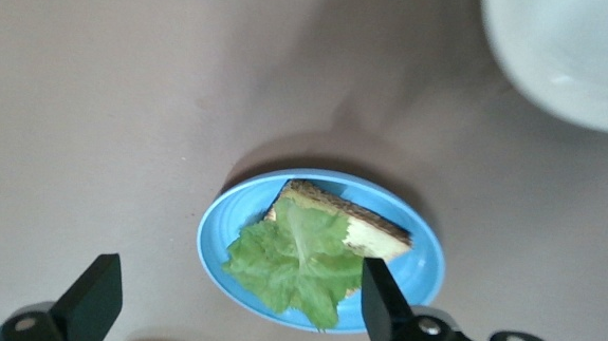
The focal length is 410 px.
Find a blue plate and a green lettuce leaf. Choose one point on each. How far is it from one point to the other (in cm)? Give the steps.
Blue plate: at (416, 270), depth ~ 33.3 cm
Green lettuce leaf: at (292, 260), depth ~ 32.1 cm
Offset across the image ~ 10.3 cm
Depth offset = 33.3 - 32.1 = 1.2 cm
Distance = sqrt(offset across the image**2 + depth offset**2) = sqrt(10.3**2 + 1.2**2) = 10.4 cm
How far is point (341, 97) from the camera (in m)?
0.271
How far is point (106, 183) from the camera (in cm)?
36.3
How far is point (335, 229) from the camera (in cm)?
30.3
